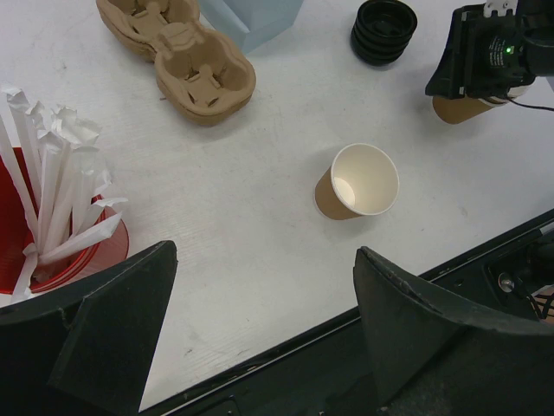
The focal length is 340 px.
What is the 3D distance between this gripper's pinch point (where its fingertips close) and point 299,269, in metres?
0.301

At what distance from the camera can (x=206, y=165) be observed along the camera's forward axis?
0.440m

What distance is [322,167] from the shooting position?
48.4 centimetres

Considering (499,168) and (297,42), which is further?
(499,168)

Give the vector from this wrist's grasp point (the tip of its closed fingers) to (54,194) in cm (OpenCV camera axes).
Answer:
(-15.3, -3.0, 9.2)

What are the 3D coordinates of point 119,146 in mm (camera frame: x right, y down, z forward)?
(-191, -81, 417)

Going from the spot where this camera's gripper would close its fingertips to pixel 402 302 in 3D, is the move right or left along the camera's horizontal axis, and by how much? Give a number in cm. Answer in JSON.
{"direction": "right", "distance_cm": 3.9}

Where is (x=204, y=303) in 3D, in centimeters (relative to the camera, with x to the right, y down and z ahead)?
(-8.3, 10.9, 40.2)

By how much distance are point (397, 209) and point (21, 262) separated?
47.1cm

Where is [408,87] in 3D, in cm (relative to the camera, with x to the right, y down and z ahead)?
(22.0, -20.6, 55.9)

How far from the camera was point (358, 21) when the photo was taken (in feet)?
1.663

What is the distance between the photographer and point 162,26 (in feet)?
1.440

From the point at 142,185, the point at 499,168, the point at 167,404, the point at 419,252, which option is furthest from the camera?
the point at 499,168

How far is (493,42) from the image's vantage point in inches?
14.22

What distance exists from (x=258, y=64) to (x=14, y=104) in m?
0.353

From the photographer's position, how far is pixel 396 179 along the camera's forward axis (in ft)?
1.324

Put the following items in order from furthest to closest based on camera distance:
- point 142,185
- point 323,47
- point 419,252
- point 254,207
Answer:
1. point 323,47
2. point 419,252
3. point 254,207
4. point 142,185

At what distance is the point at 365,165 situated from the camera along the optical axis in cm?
43.3

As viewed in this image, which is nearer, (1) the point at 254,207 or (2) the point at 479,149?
(1) the point at 254,207

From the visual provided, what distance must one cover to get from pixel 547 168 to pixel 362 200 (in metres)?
0.394

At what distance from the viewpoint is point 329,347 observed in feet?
1.411

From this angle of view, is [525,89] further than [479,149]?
No

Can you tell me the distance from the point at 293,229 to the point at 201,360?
194 millimetres

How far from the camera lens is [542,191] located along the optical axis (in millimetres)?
585

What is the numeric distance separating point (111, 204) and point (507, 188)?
1.994 feet

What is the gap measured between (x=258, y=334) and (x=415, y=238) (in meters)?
0.267

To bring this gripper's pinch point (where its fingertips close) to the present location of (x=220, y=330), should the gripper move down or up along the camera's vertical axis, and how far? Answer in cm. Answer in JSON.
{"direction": "down", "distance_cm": 12.3}
